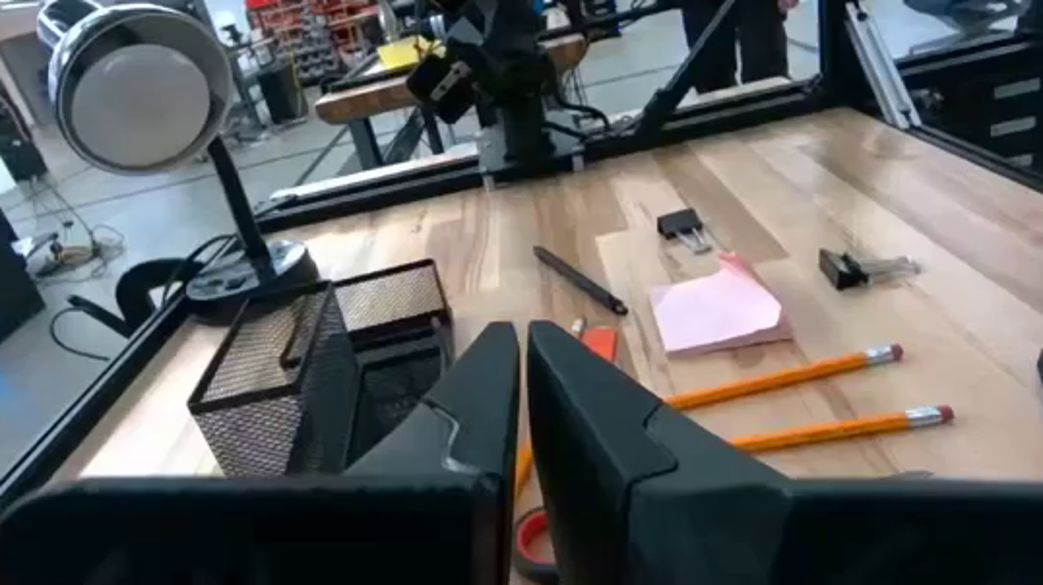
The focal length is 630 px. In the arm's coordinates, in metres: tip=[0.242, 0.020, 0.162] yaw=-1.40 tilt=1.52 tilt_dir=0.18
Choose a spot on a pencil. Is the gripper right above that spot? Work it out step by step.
Pencil: pixel (917, 417)
Going straight down, the gripper lands: below the image
Offset right in the image ~ 0.158 m
Offset up in the image ~ 0.143 m
Image right, in the arm's axes = (cos(yaw), sin(yaw)) = (cos(-1.40), sin(-1.40)) = (0.170, -0.985)
Image up, in the arm's axes = (-sin(yaw), cos(yaw)) = (0.985, 0.170)
Move = offset right * image right + offset up * image up = 0.158 * (0.170, -0.985) + 0.143 * (0.985, 0.170) = (0.168, -0.131) m
Target = tip + move = (0.242, 0.020) + (0.168, -0.131) = (0.410, -0.111) m
Length of the move = sqrt(0.168**2 + (-0.131)**2) = 0.213 m
Lined up (within 0.02 m)? 0.213 >= 0.02, so no
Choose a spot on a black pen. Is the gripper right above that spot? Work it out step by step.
Black pen: pixel (576, 277)
Going straight down, the gripper lands: below the image
Offset right in the image ~ 0.027 m
Offset up in the image ~ 0.345 m
Image right, in the arm's axes = (cos(yaw), sin(yaw)) = (cos(-1.40), sin(-1.40)) = (0.170, -0.985)
Image up, in the arm's axes = (-sin(yaw), cos(yaw)) = (0.985, 0.170)
Move = offset right * image right + offset up * image up = 0.027 * (0.170, -0.985) + 0.345 * (0.985, 0.170) = (0.344, 0.032) m
Target = tip + move = (0.242, 0.020) + (0.344, 0.032) = (0.586, 0.052) m
Length of the move = sqrt(0.344**2 + 0.032**2) = 0.345 m
Lined up (within 0.02 m)? 0.345 >= 0.02, so no
